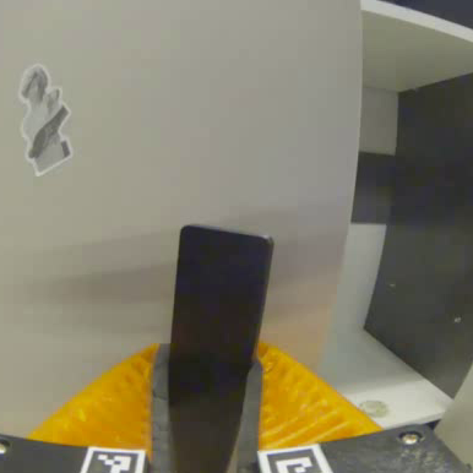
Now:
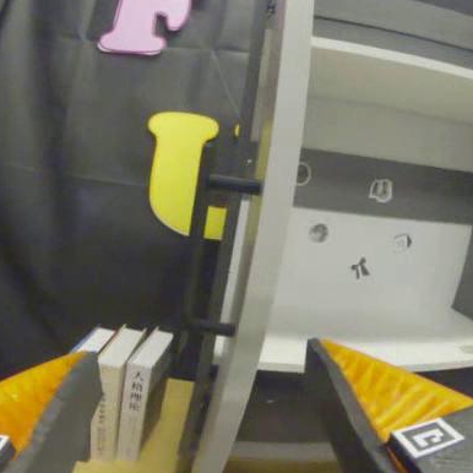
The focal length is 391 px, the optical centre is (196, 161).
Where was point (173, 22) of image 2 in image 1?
out of view
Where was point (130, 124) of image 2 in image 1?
out of view
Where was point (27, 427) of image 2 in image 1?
on the gripper
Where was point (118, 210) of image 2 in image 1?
out of view
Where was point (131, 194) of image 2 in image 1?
out of view
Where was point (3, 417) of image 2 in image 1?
on the gripper
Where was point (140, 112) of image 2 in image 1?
out of view
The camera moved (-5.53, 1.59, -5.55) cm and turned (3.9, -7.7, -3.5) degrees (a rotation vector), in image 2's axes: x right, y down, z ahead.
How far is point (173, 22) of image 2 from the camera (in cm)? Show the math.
Match in image 1: out of view, so can't triangulate
Estimated depth ≈ 62.4 cm
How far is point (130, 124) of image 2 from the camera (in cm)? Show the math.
Match in image 1: out of view, so can't triangulate
Estimated depth ≈ 61.9 cm
